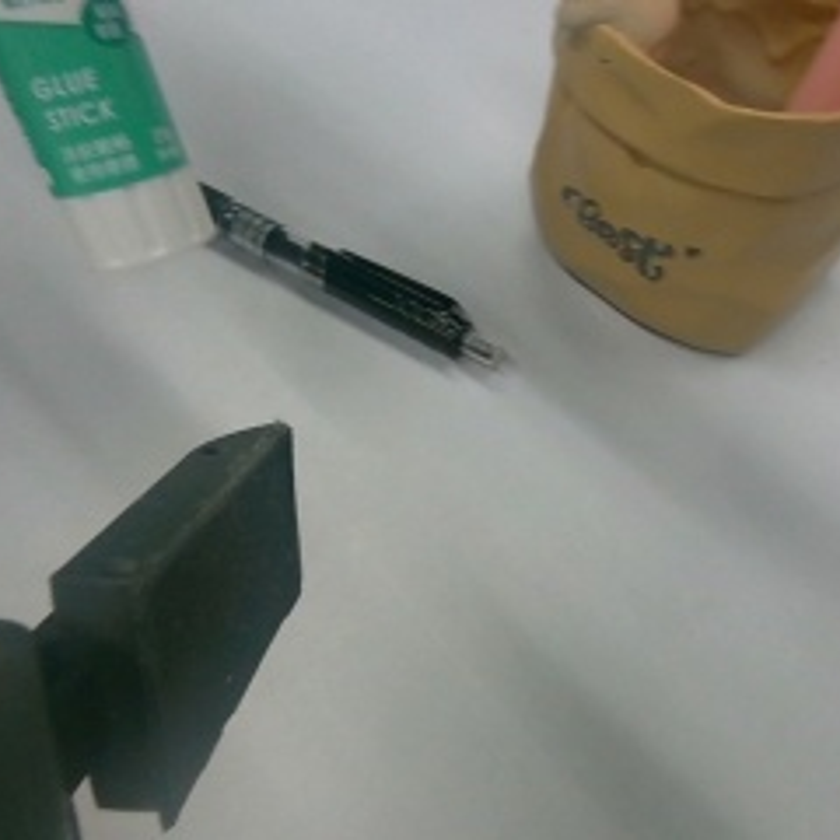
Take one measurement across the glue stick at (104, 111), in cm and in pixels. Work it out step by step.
Actual size ≈ 2.2 cm
Edge pixels: (33, 145), (156, 87)
Size in the image = √((156 - 33)² + (145 - 87)²) = 136 px
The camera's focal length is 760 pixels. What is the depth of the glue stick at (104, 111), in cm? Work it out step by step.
Distance from the camera = focal length · actual size / size in the image = 760 · 2.2 / 136 = 12.3 cm
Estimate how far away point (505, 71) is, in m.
0.258
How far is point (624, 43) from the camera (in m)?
0.142
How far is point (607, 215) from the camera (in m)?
0.174
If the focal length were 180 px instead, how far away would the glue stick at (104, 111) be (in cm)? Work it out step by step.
Distance from the camera = focal length · actual size / size in the image = 180 · 2.2 / 136 = 2.9 cm
